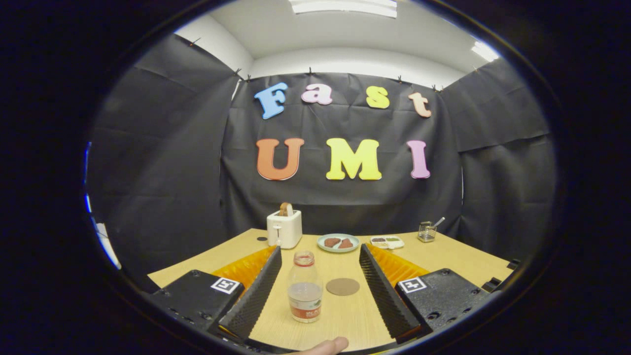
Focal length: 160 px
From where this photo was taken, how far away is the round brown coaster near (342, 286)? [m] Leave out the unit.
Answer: 0.362
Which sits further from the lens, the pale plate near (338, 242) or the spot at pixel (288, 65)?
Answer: spot at pixel (288, 65)
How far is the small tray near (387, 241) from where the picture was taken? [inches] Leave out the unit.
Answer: 26.5
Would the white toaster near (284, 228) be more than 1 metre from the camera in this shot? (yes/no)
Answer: No
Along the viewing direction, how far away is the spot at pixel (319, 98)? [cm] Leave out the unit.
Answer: 102.0
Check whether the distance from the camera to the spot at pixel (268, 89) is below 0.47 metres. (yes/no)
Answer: No
